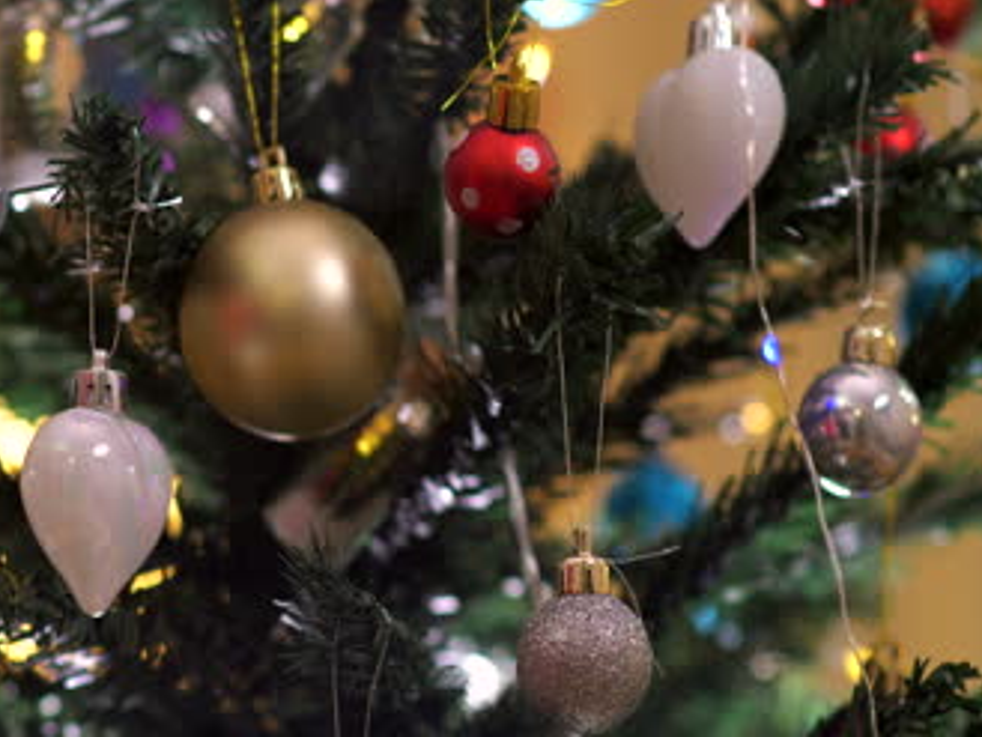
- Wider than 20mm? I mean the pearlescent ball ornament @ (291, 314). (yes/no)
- yes
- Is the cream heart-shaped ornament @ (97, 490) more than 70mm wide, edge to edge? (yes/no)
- no
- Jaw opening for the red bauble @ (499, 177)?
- About 27mm, judging by the image.
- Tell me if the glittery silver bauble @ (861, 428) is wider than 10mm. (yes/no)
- yes
